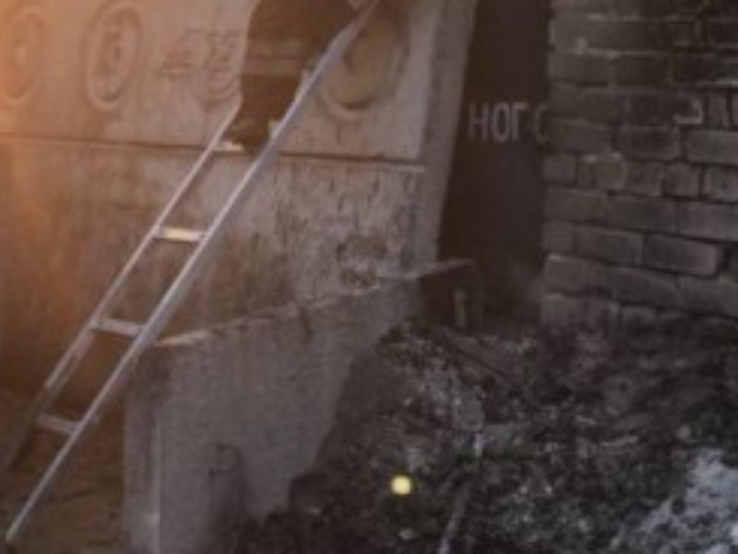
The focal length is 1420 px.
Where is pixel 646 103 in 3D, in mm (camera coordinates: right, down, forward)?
(782, -500, 4176)

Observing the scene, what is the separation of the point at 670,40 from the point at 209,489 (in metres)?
1.80

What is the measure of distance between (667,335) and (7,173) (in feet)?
7.32

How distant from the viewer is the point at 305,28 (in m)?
4.54

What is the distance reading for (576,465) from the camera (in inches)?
148

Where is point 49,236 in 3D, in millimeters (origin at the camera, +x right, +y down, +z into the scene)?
(-1399, -173, 6115)

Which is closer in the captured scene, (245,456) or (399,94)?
(245,456)

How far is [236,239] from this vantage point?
17.1 feet

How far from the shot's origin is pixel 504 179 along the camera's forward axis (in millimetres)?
4677

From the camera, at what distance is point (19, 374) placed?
6231 millimetres

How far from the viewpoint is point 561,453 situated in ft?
12.5

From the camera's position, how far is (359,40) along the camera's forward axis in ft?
15.8

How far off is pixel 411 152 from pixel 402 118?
0.41 feet

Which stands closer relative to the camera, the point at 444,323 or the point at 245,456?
the point at 245,456

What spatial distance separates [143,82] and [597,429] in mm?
2670

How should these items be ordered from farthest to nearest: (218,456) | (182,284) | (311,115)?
1. (311,115)
2. (182,284)
3. (218,456)

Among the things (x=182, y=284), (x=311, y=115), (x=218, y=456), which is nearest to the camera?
(x=218, y=456)

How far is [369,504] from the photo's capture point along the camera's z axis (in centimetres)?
375

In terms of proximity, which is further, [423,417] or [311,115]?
[311,115]

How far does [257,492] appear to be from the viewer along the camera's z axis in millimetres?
3709

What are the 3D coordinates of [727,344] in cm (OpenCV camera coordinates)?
(95, 17, 403)

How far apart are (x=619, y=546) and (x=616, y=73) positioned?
1449 millimetres

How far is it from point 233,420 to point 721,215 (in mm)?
1464
